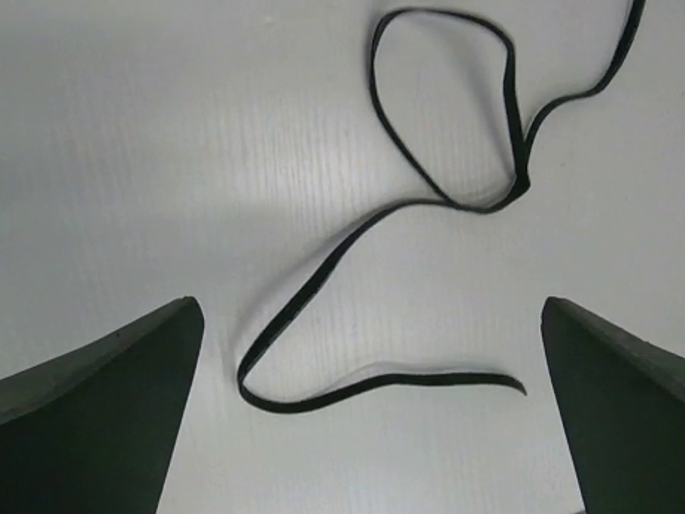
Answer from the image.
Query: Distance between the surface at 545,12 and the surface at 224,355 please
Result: 24.3 centimeters.
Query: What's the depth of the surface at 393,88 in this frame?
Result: 28.4 centimeters.
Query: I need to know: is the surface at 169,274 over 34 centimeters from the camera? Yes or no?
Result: No.
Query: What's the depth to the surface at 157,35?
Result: 24.8 centimeters.
